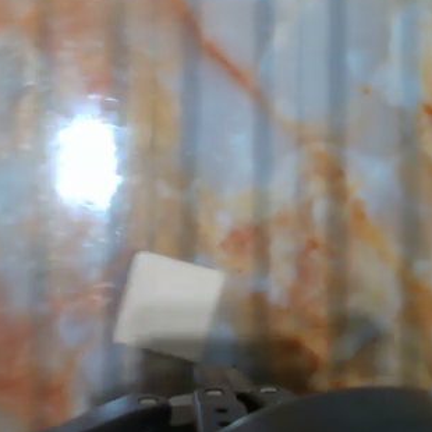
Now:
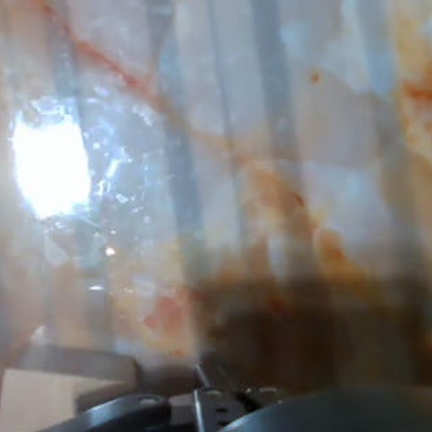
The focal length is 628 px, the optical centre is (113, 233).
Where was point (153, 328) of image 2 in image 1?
[226, 250]
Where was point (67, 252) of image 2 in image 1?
[172, 189]
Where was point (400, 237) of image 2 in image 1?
[406, 211]
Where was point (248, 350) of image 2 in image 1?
[291, 275]
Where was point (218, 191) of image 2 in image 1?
[285, 161]
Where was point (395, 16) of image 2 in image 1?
[424, 57]
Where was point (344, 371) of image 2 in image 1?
[355, 298]
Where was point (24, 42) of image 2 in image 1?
[164, 36]
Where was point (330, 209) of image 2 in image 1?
[362, 184]
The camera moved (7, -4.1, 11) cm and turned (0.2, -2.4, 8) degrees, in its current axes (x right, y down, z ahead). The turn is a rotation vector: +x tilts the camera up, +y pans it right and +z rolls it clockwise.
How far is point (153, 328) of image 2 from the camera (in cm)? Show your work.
Same point in image 1: (226, 250)
Lens distortion: small
Corrected for the turn = (226, 250) rotated by (-0.2, 2.4, -8) degrees = (255, 234)
Shift in x = 255 - 153 = 102 px
Pixels from centre = 255 - 113 = 142 px
Depth = (focal length * move right - pixels from centre * move ahead) / shift = (628 * 7 - 142 * 11) / 102 = (4396 - 1562) / 102 = 2834 / 102 = 27.8 cm
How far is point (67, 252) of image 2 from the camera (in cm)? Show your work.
Same point in image 1: (172, 189)
Lens distortion: small
Corrected for the turn = (172, 189) rotated by (-0.2, 2.4, -8) degrees = (192, 181)
Shift in x = 192 - 67 = 125 px
Pixels from centre = 192 - 113 = 79 px
Depth = (focal length * move right - pixels from centre * move ahead) / shift = (628 * 7 - 79 * 11) / 125 = (4396 - 869) / 125 = 3527 / 125 = 28.2 cm
